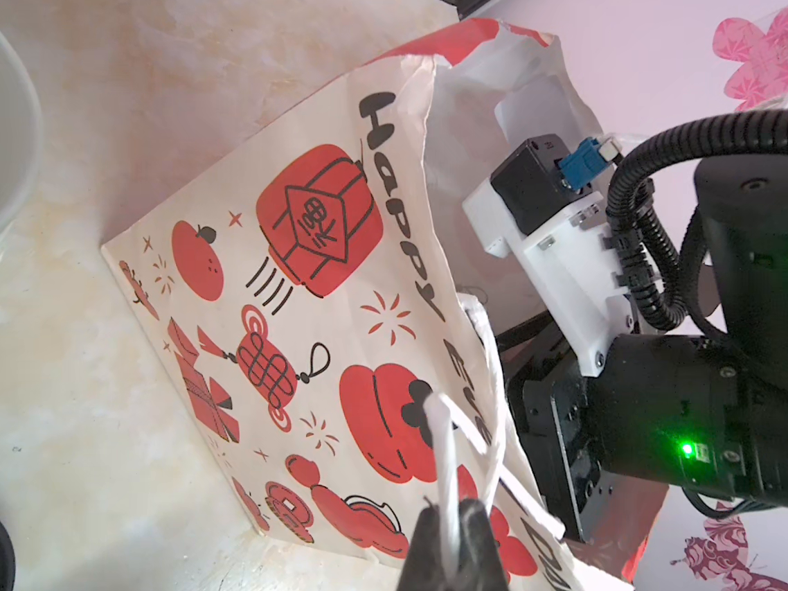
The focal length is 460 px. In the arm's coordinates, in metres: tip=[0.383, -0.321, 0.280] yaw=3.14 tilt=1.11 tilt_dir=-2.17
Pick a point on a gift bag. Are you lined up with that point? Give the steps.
Gift bag: at (284, 275)
Going straight down, the gripper lands at: (83, 491)
Error right in the picture ≈ 0.015 m
Error up in the picture ≈ 0.083 m
Picture right, in the arm's axes = (cos(yaw), sin(yaw)) = (cos(3.14), sin(3.14)) = (-1.000, 0.002)
Picture up, in the arm's axes = (-sin(yaw), cos(yaw)) = (-0.002, -1.000)
Move = error right × picture right + error up × picture up = 0.015 × (-1.000, 0.002) + 0.083 × (-0.002, -1.000) = (-0.015, -0.083) m
Goal = tip + move = (0.383, -0.321) + (-0.015, -0.083) = (0.368, -0.404) m
Distance to move = √((-0.015)² + (-0.083)²) = 0.084 m
Lined up (within 0.02 m)? 0.084 ≥ 0.02, so no
